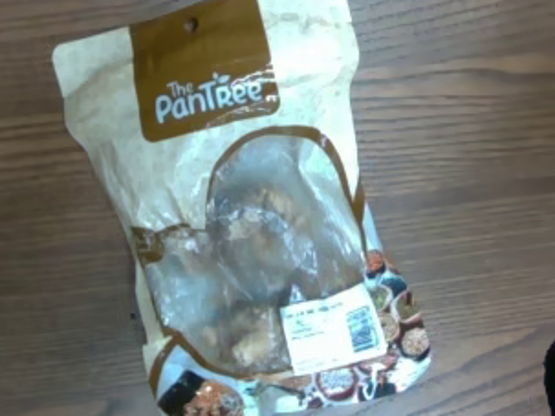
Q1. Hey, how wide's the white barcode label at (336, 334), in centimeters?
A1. 4.8 centimeters.

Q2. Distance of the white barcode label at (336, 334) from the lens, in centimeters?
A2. 30.2 centimeters.

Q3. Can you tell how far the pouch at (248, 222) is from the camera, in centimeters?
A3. 30.1 centimeters.

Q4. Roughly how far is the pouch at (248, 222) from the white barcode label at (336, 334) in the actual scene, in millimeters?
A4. 72 millimeters.

